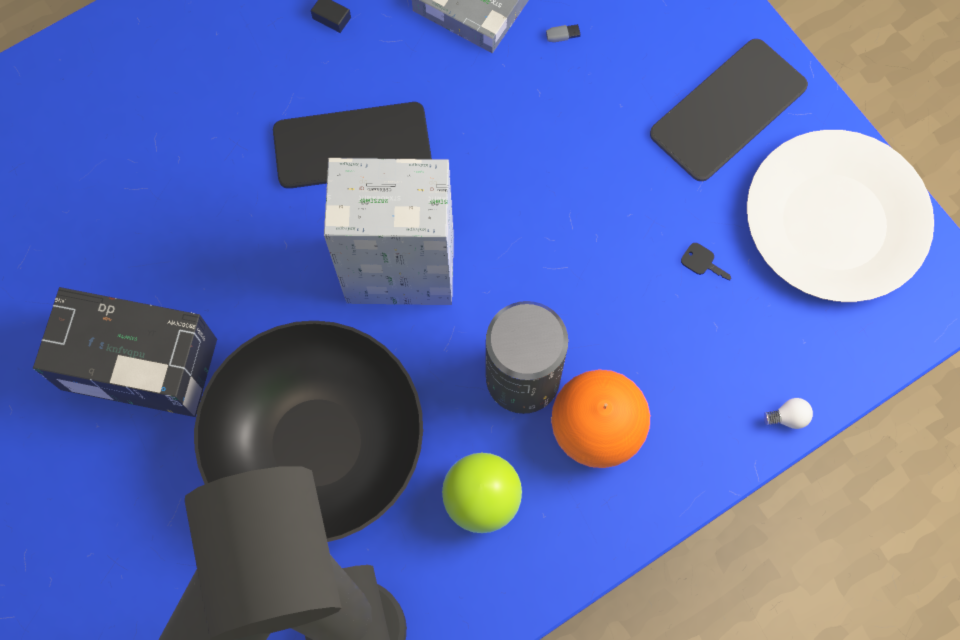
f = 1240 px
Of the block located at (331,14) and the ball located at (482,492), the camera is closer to the ball.
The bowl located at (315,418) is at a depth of 42.9 inches.
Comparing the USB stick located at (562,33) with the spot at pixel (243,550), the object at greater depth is the USB stick located at (562,33).
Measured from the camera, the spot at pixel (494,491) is 39.7 inches away.
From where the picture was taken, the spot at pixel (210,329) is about 42.8 inches away.
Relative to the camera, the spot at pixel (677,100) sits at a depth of 46.8 inches.
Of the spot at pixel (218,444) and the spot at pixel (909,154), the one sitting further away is the spot at pixel (909,154).
